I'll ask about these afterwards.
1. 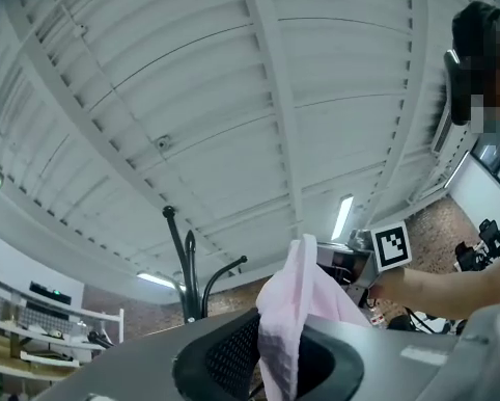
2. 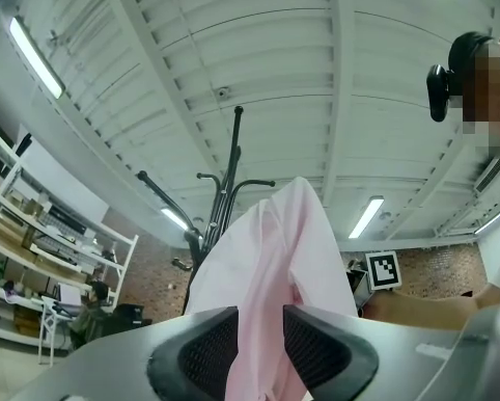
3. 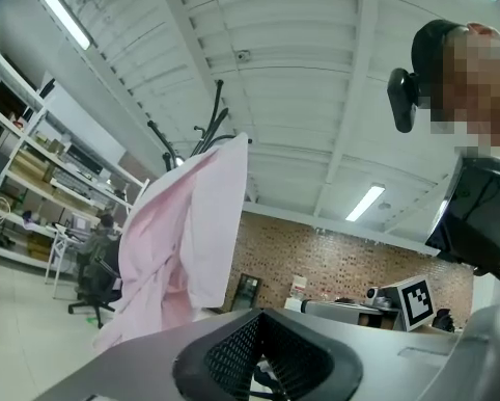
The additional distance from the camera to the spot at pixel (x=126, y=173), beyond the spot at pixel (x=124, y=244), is 1.93 metres.
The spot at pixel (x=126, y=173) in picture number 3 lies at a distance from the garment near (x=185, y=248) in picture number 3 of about 2.75 metres.
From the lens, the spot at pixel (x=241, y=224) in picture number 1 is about 2.28 metres away.
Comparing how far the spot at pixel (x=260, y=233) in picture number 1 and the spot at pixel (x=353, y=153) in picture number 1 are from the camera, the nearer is the spot at pixel (x=353, y=153) in picture number 1.
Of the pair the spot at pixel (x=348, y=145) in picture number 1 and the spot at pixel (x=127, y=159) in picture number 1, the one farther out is the spot at pixel (x=348, y=145) in picture number 1.
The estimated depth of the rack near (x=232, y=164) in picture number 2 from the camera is 0.42 metres.
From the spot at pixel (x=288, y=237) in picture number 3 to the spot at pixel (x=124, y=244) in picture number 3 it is 3.22 metres.
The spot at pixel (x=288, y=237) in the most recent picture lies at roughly 3.20 metres from the camera.
